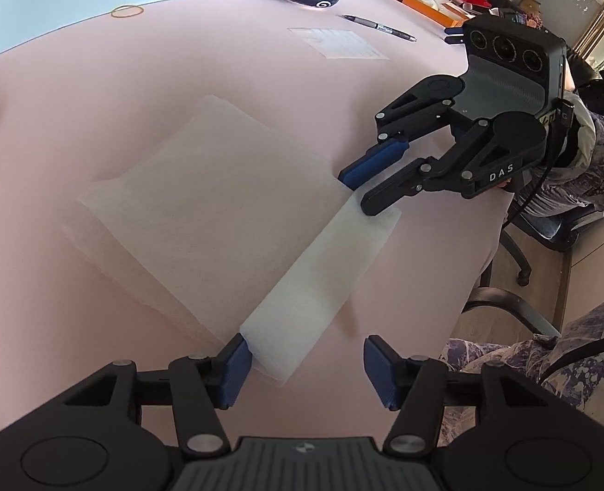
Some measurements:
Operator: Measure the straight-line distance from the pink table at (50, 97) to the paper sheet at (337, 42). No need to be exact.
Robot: As the crow flies, the pink table at (50, 97) to the paper sheet at (337, 42) is 36 centimetres.
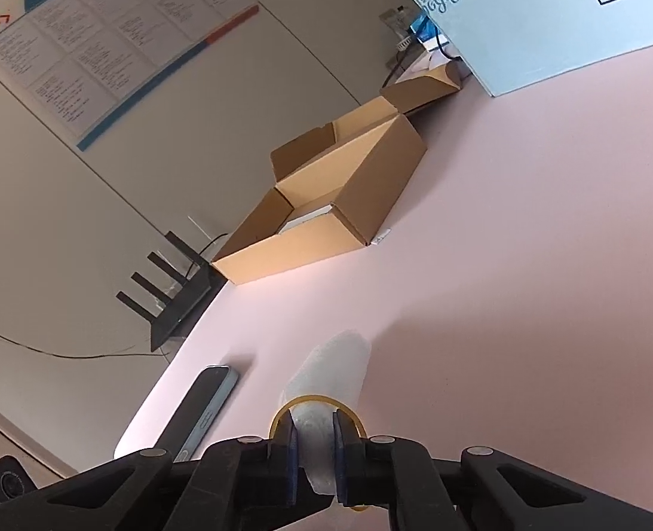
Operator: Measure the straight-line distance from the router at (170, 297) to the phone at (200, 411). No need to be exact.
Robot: As the crow flies, the router at (170, 297) to the phone at (200, 411) is 115 centimetres.
